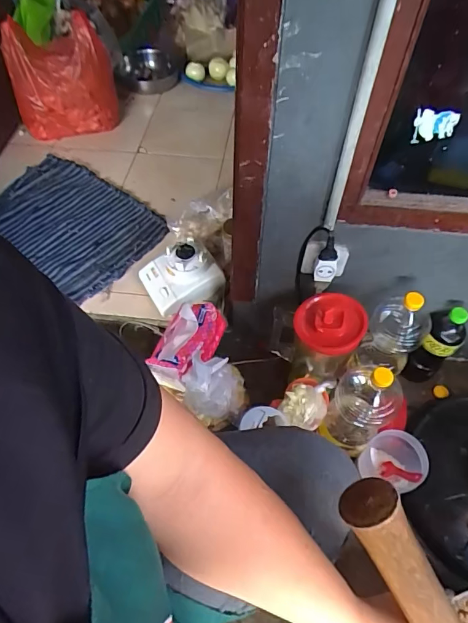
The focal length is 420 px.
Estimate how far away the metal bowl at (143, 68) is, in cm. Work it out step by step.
Edges: (115, 71), (179, 71)
Real span ≈ 21.9 cm
Span in the image = 179 - 115 = 64 px
Depth = focal length × real span / span in the image = 420 × 21.9 / 64 = 143.7 cm
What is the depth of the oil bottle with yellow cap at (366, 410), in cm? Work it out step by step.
Edges: (389, 368), (336, 444)
Real span ≈ 16.6 cm
Span in the image = √((389 - 336)² + (444 - 368)²) = 93 px
Depth = focal length × real span / span in the image = 420 × 16.6 / 93 = 75.0 cm
